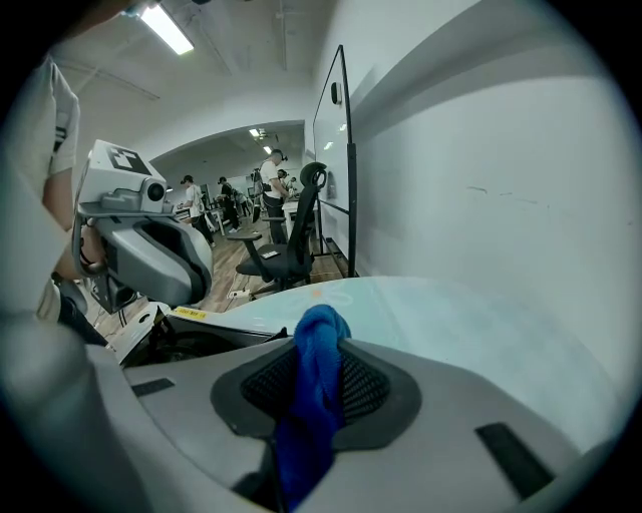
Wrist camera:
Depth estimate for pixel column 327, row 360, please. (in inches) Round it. 3
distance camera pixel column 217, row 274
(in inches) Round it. 82
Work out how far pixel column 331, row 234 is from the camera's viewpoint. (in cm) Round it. 262
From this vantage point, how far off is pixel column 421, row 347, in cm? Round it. 19
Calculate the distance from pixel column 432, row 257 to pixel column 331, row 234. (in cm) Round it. 211
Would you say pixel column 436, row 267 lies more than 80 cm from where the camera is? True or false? false
